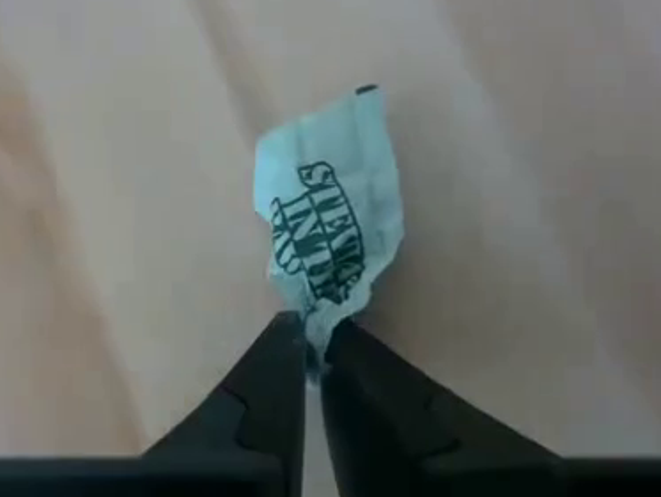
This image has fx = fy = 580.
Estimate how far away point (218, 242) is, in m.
0.12
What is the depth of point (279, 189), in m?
0.11
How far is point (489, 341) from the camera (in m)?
0.11
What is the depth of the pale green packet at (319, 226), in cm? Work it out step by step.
True span ~ 2.4 cm
Edges: (273, 235), (401, 211)
Apparent span = sqrt((401 - 273)**2 + (235 - 211)**2) = 130 px
Distance from the camera = focal length * true span / apparent span = 580 * 2.4 / 130 = 10.7 cm
